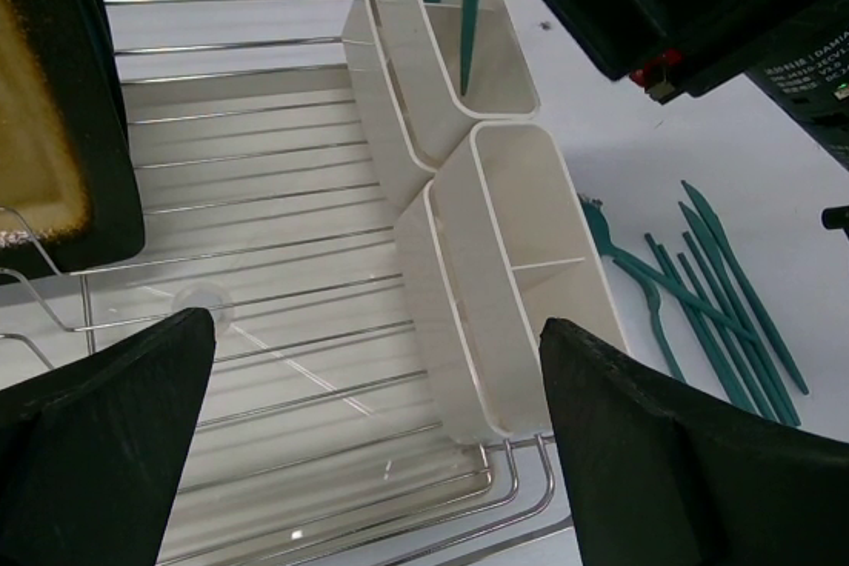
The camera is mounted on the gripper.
Does the teal spoon seen at (x=722, y=319) appear to the left or to the right of the rack seen at (x=325, y=460) in the frame?
right
Down or up in the picture: which way must the rack seen at (x=325, y=460) go to end up at the teal spoon seen at (x=722, y=319)?
up
Moving the gripper 1 inch ahead, are its fingertips carried past the rack seen at (x=325, y=460)?
No.
Determine whether a 4 inches forward translation of the gripper moves the fingertips beyond the point level with the teal spoon seen at (x=722, y=319).
No.
